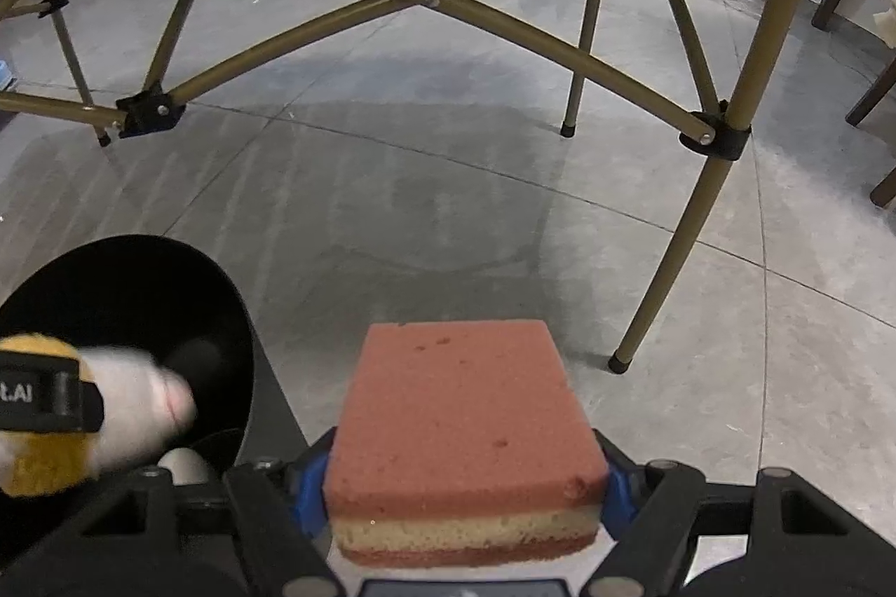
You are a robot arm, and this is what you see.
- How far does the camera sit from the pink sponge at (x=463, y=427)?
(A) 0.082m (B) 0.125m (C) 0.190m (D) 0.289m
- (B) 0.125m
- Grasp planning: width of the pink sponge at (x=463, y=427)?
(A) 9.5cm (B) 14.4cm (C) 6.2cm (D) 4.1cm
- (C) 6.2cm
